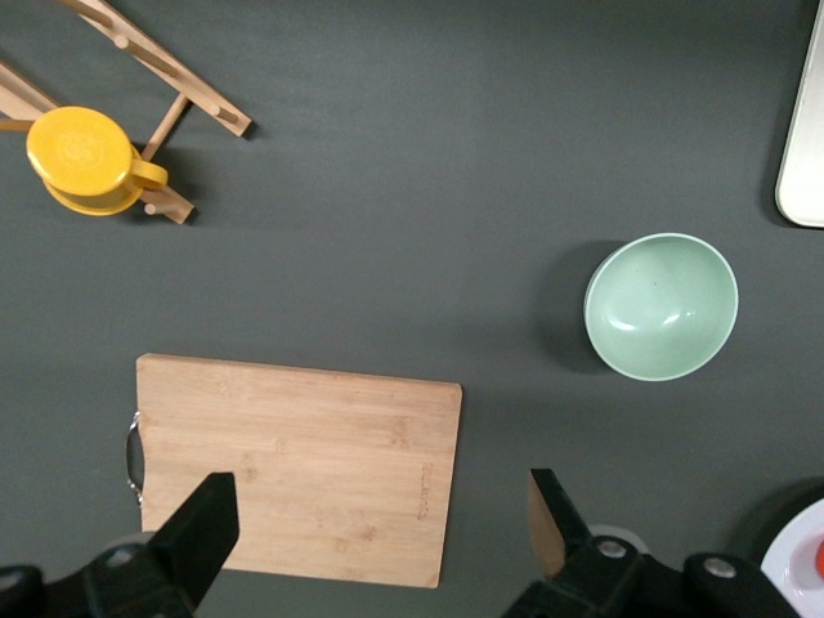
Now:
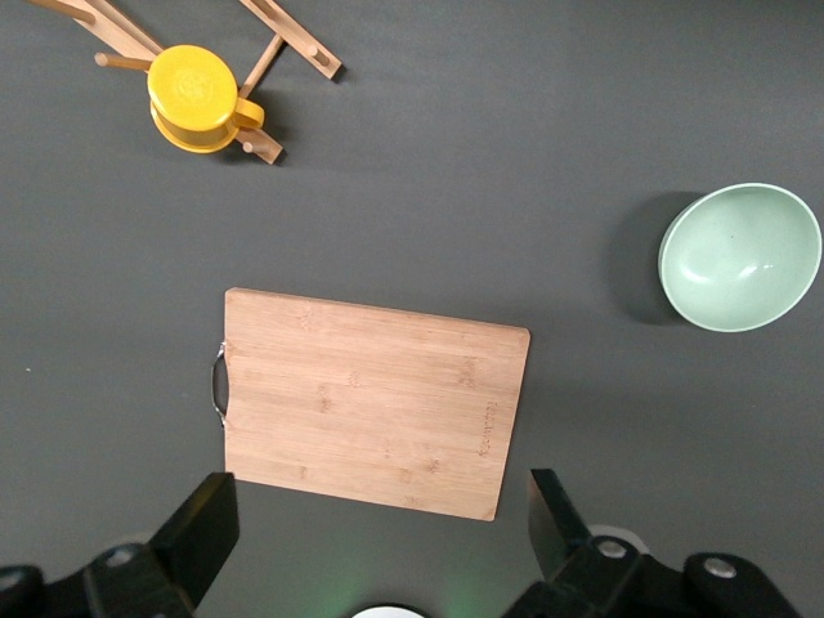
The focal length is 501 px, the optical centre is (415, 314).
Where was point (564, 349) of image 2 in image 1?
[498, 403]
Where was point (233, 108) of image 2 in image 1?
[129, 170]
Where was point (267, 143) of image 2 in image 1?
[175, 203]
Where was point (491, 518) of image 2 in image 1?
[434, 584]
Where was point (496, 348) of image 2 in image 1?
[427, 406]
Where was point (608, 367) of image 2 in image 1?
[544, 419]
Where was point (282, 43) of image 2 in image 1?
[187, 101]
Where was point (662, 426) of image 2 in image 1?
[603, 477]
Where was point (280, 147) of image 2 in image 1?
[190, 206]
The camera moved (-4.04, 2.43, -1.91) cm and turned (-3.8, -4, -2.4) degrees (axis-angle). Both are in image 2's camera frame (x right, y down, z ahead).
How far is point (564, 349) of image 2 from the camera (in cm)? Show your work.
Match in image 1: (498, 403)
Lens distortion: small
With the camera's turn undone = (498, 403) rotated by (3.8, 4, 2.4) degrees = (530, 374)
Shift in x = 530 - 564 = -34 px
Pixels from centre = 530 - 415 = 115 px
Depth = (focal length * move right - pixels from centre * move ahead) / shift = (501 * (-4.04) - 115 * (-1.91)) / (-34) = (-2024.04 - (-219.65)) / (-34) = -1804.39 / (-34) = 53.1 cm
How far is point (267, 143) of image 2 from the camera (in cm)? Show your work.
Match in image 1: (175, 203)
Lens distortion: small
With the camera's turn undone = (175, 203) rotated by (3.8, 4, 2.4) degrees = (218, 162)
Shift in x = 218 - 267 = -49 px
Pixels from centre = 218 - 415 = -197 px
Depth = (focal length * move right - pixels from centre * move ahead) / shift = (501 * (-4.04) - (-197) * (-1.91)) / (-49) = (-2024.04 - 376.27) / (-49) = -2400.31 / (-49) = 49.0 cm
